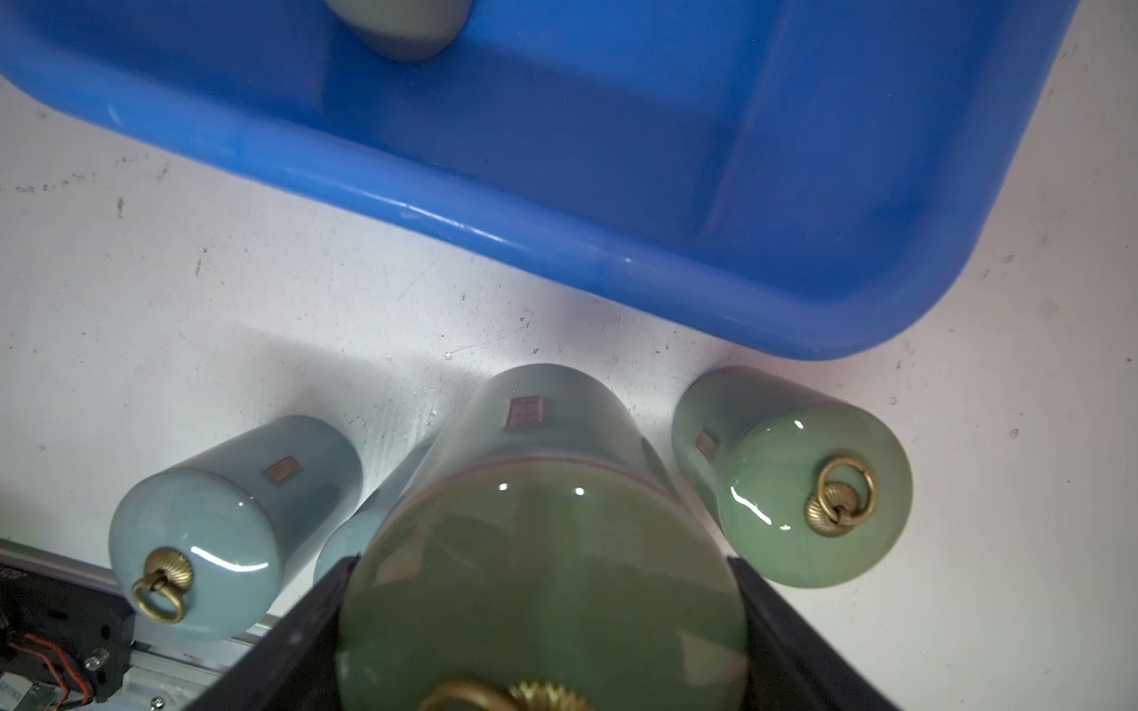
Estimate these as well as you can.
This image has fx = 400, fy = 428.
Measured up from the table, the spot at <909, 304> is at twelve centimetres.
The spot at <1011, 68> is twelve centimetres above the table.
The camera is twenty-five centimetres above the table.
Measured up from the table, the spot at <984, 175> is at twelve centimetres.
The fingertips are sixteen centimetres off the table.
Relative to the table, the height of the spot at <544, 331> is zero centimetres.
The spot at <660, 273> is twelve centimetres above the table.
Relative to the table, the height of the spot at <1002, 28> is twelve centimetres.
